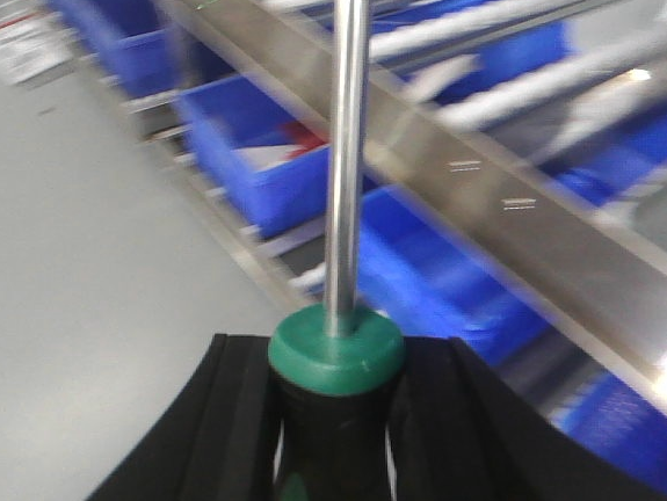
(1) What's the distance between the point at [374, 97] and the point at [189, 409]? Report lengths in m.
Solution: Roughly 0.452m.
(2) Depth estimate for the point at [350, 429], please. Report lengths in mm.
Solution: I'd say 112mm.
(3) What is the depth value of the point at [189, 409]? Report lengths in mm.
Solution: 97mm.
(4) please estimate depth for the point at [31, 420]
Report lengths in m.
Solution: Roughly 1.280m.
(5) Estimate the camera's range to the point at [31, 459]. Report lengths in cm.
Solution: 122.3cm, roughly.
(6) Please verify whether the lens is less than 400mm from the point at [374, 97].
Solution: No.
